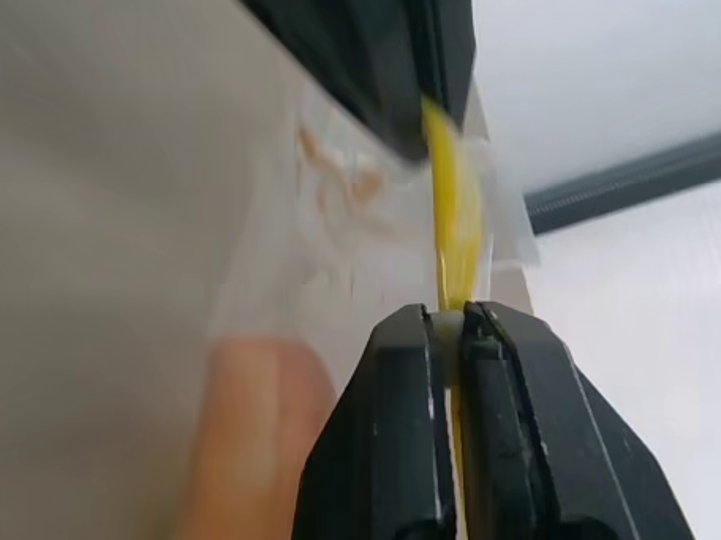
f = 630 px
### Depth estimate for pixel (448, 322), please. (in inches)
3.5 inches

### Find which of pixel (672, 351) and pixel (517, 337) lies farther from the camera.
pixel (672, 351)

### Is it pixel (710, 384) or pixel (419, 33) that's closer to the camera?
pixel (419, 33)

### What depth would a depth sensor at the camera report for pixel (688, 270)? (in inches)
29.1 inches

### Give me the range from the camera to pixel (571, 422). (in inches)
2.5 inches

